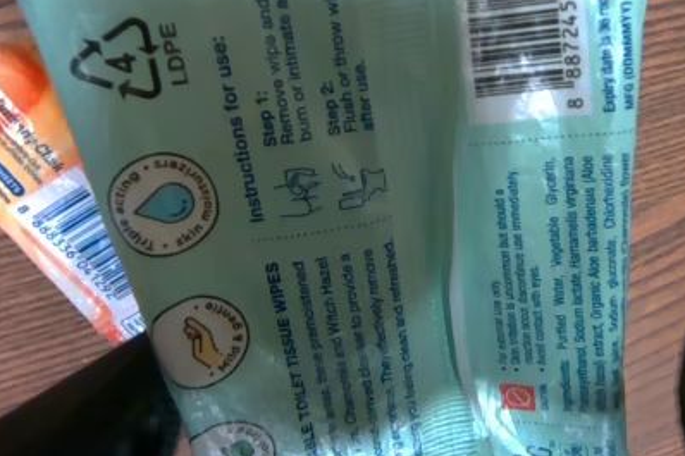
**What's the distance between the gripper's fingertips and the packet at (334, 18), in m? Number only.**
0.059

